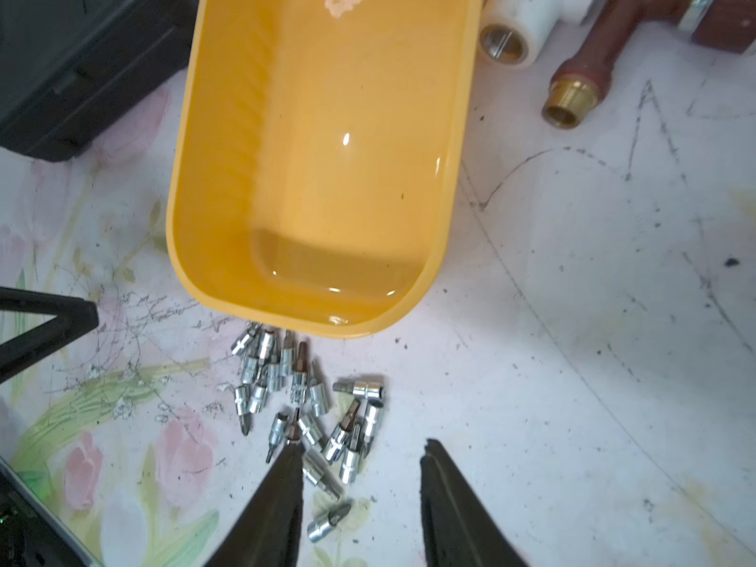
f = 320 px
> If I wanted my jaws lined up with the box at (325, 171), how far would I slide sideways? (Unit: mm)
25 left
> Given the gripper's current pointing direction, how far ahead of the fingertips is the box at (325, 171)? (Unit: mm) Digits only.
171
